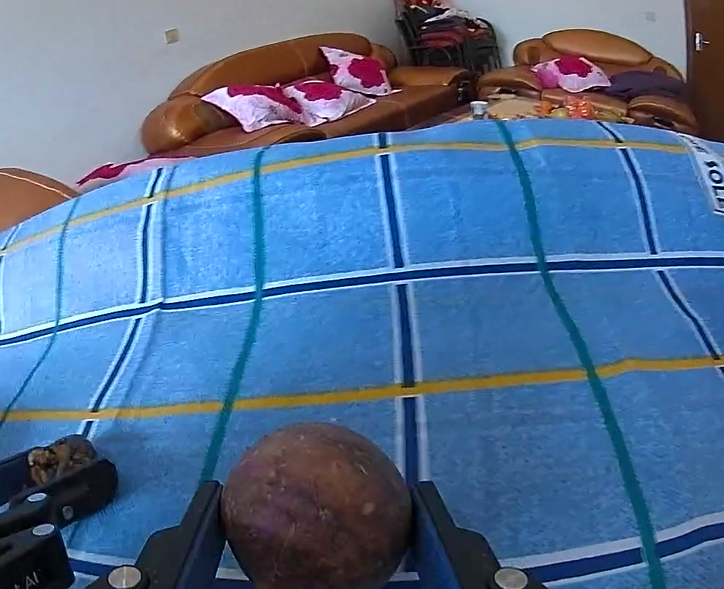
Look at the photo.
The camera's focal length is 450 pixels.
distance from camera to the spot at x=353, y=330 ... 21.0 centimetres.
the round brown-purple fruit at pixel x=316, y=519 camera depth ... 8.5 centimetres.
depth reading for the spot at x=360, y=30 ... 324.4 centimetres.
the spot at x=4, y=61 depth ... 141.5 centimetres.
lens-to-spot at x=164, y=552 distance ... 7.1 centimetres.
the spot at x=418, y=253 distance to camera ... 24.1 centimetres.
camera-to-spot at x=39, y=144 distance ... 170.2 centimetres.
